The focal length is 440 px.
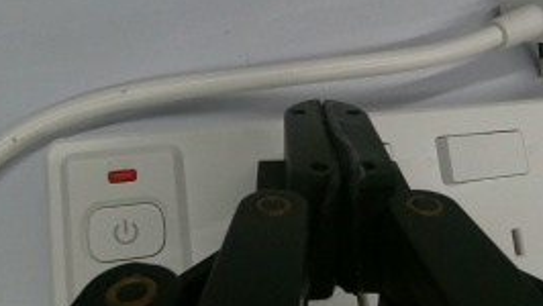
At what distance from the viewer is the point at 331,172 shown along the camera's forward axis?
80mm

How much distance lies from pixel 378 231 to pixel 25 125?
104mm

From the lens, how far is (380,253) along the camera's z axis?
0.080 meters

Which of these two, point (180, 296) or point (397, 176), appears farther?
point (397, 176)

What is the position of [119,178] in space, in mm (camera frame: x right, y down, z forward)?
(-37, 6, 111)

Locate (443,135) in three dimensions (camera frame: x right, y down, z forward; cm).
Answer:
(5.1, -0.5, 12.8)

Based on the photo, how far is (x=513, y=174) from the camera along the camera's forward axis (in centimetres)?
12.9

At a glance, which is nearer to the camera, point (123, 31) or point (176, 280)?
point (176, 280)

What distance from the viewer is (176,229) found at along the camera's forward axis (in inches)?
4.43

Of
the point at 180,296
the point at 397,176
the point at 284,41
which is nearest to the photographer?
the point at 180,296

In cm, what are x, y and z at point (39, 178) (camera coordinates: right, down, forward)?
(-6.8, 0.7, 13.3)

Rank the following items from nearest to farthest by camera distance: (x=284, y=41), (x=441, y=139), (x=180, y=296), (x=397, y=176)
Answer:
(x=180, y=296) < (x=397, y=176) < (x=441, y=139) < (x=284, y=41)

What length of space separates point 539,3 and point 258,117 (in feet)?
0.329

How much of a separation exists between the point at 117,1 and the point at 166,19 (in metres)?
0.016

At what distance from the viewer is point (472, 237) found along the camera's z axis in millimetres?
66

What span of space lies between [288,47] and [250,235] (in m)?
0.096

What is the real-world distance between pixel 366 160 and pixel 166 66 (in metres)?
0.086

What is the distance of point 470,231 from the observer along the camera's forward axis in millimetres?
67

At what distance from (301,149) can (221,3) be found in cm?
8.2

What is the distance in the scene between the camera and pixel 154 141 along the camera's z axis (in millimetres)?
115

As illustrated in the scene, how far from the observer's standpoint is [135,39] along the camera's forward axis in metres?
0.143

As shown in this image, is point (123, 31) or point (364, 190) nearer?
point (364, 190)

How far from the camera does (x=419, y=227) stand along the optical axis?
0.225ft
